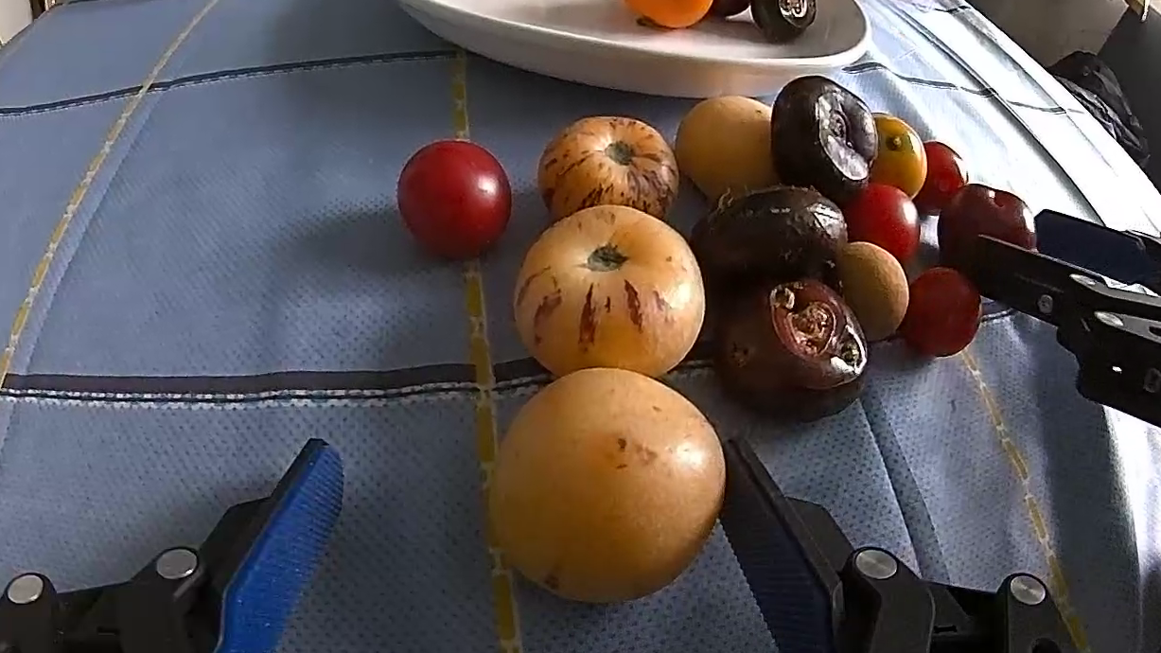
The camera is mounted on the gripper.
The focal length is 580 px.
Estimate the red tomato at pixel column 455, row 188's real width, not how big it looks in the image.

0.033 metres

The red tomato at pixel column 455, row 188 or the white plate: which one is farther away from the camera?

the white plate

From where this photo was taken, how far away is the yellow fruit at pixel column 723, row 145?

0.172 metres

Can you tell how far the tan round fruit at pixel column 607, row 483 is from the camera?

0.094 metres

